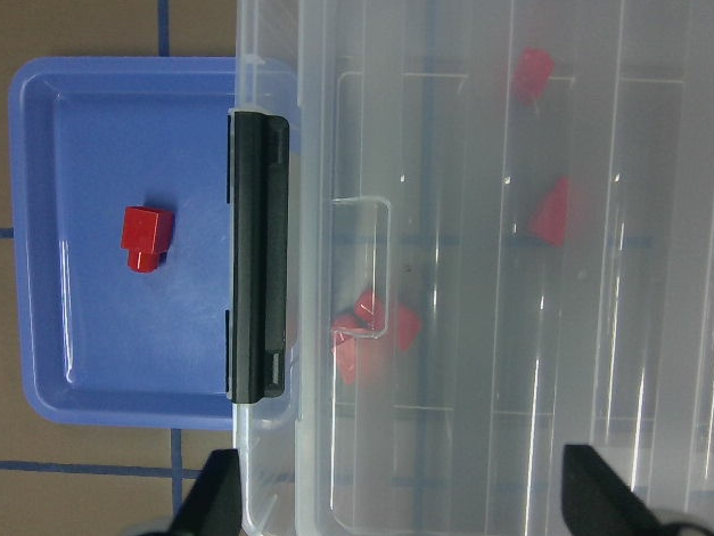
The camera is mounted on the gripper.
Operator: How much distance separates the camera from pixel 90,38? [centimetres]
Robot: Estimated at 47.7 cm.
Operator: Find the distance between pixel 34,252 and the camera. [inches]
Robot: The depth is 18.9 in.
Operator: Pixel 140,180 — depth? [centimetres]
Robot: The camera is 48.9 cm from pixel 140,180.
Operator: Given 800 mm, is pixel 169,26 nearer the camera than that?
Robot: Yes.
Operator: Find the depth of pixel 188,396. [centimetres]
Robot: Roughly 50.9 cm.
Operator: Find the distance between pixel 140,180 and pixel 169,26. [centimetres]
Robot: About 14.0 cm, straight-line.
